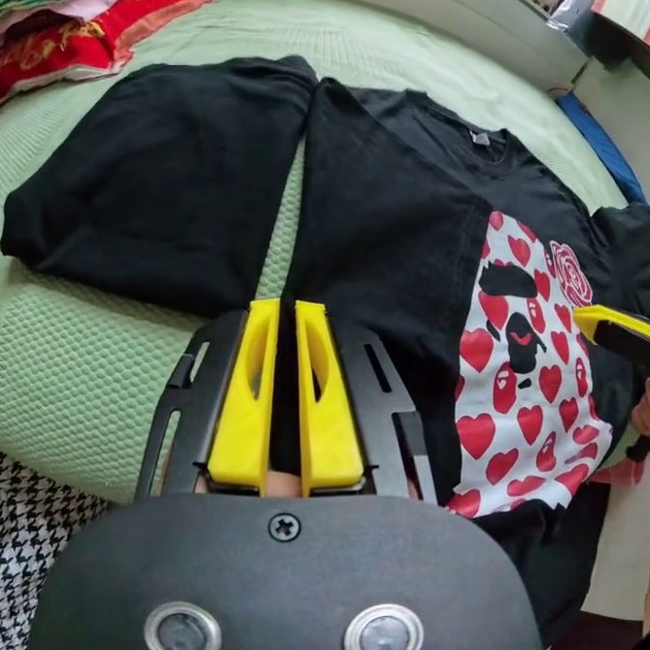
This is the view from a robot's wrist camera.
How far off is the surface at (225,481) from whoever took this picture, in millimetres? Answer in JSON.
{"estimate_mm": 60}
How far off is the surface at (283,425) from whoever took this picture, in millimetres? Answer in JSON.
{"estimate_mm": 164}
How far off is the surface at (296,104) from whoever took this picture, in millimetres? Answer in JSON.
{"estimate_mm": 199}
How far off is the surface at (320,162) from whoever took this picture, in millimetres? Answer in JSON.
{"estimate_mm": 200}
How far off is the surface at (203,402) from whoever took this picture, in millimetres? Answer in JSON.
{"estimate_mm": 73}
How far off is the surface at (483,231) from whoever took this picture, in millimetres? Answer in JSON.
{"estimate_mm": 243}
